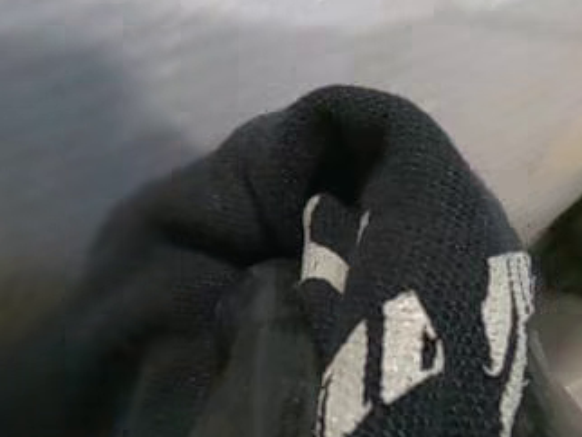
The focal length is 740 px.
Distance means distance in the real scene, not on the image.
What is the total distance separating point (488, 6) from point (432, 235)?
17.5 centimetres

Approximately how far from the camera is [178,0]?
16.7 cm

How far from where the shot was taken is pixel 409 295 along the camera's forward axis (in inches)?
2.48

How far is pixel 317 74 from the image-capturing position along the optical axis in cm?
20.2

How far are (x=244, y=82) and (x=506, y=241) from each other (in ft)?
0.434

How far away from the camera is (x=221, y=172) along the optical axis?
4.29 inches

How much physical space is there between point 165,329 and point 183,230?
16mm

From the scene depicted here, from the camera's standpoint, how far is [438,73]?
22.9 cm

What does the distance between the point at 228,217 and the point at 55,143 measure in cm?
8.8

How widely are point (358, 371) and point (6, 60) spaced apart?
0.414 feet

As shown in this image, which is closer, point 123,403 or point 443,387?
point 443,387

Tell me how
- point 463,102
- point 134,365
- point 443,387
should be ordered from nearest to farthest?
point 443,387
point 134,365
point 463,102

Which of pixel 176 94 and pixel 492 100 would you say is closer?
pixel 176 94

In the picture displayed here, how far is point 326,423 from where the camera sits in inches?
2.38

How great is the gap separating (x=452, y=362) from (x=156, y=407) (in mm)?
45

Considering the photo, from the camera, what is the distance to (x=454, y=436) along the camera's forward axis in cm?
6.0

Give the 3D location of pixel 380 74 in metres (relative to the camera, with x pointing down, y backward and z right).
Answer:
(-0.042, -0.215, 0.026)

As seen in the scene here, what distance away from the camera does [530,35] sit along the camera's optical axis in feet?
0.793

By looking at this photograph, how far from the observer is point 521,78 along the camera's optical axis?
25.6 cm

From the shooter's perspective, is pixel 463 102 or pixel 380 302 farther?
pixel 463 102

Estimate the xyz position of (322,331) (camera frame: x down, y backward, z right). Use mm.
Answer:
(11, -73, 3)

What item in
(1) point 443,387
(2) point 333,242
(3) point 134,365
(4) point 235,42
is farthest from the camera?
(4) point 235,42

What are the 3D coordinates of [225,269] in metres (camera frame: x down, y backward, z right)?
(0.007, -0.107, -0.010)
